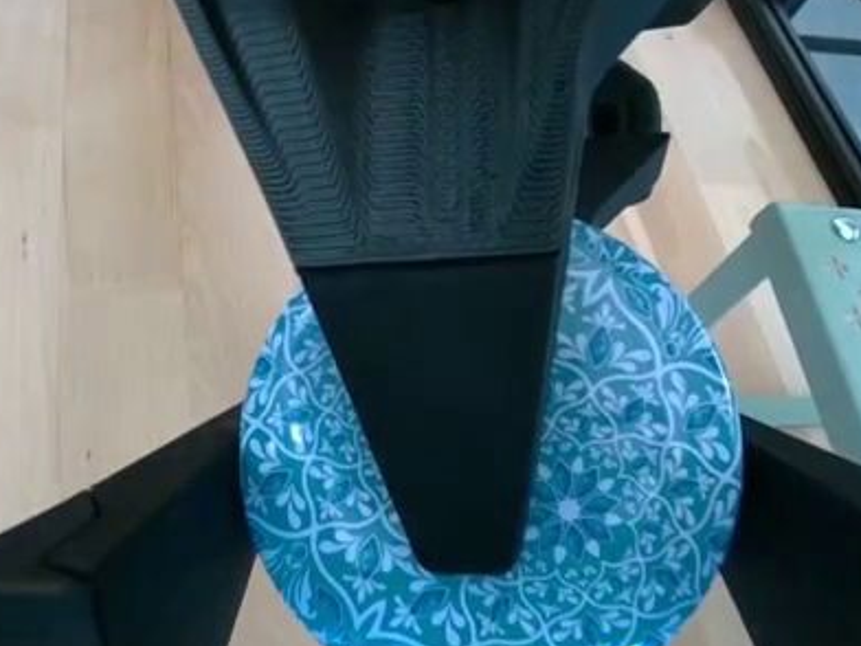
Prompt: Which way should you move, and how far in each direction, so you point directly at the small round blue-patterned pot @ (x=523, y=638)?
Response: 0.2 centimetres right and 1.0 centimetres down

